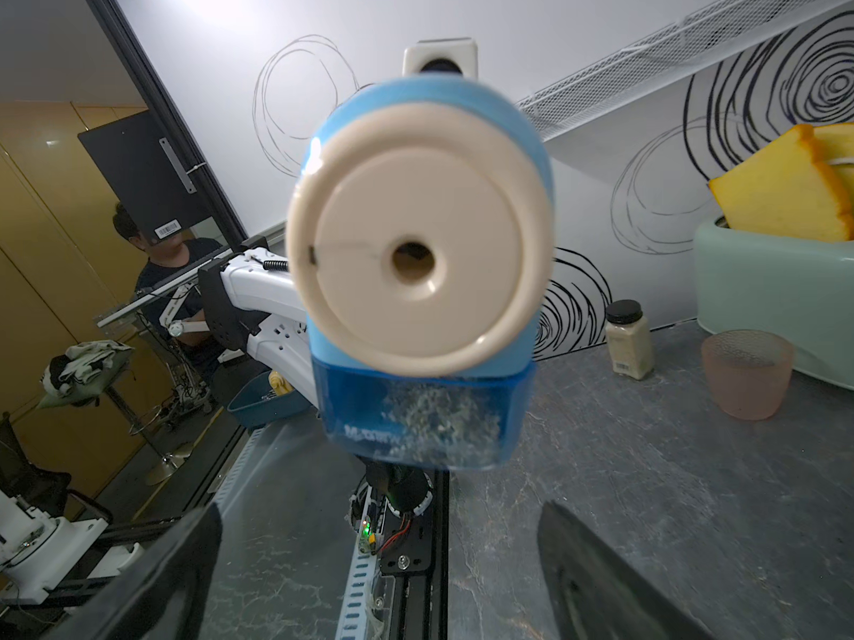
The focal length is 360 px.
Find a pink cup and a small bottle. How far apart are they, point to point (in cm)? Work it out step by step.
Pink cup: pixel (748, 358), depth ≈ 40.5 cm
Small bottle: pixel (630, 345), depth ≈ 50.8 cm
Offset across the image ≈ 6.2 cm
Depth offset = 50.8 − 40.5 = 10.3 cm
Distance = √(offset across the image² + depth offset²) = √(6.2² + 10.3²) = 12.0 cm
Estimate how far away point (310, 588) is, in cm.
48.1
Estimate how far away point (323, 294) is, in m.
0.07
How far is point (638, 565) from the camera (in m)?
0.35
